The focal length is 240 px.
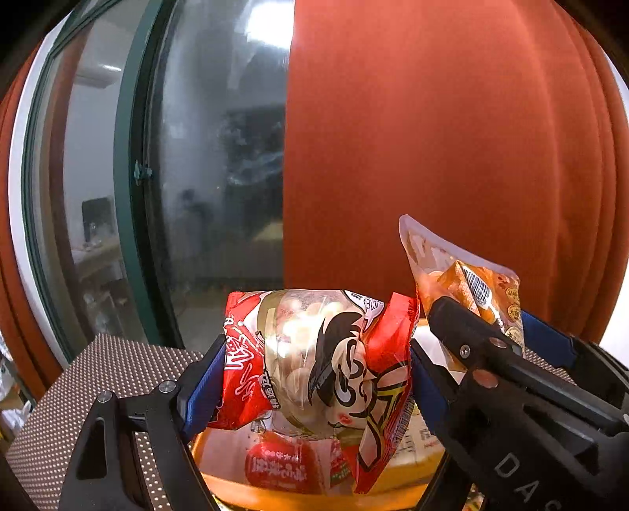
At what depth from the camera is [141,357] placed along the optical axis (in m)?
0.35

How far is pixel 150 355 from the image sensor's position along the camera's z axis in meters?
0.36

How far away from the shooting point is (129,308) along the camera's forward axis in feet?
2.36

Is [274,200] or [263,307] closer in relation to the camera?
[263,307]

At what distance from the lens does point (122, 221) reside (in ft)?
1.60

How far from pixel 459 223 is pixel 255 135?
0.49 metres

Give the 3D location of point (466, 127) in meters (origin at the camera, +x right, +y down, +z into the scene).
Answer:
(0.268, -0.259, 0.318)

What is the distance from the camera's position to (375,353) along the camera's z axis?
0.298 ft

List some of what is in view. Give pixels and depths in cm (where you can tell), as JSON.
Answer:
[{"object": "dark-framed glass door", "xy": [137, 177]}, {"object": "red packet", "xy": [274, 464]}, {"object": "orange box", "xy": [219, 452], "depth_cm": 21.4}]

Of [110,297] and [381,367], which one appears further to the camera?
[110,297]

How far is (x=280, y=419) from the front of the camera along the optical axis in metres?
0.09

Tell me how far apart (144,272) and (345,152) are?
0.58 m

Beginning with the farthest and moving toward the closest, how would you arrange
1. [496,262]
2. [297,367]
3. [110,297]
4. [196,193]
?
[110,297] > [196,193] > [496,262] > [297,367]

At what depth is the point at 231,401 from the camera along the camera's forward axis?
85 millimetres

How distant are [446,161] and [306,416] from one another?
0.42 metres

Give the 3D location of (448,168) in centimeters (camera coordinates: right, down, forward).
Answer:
(22.8, -17.8, 35.2)

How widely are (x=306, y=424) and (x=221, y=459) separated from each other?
22.1 centimetres

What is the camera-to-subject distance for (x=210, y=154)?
0.51 metres
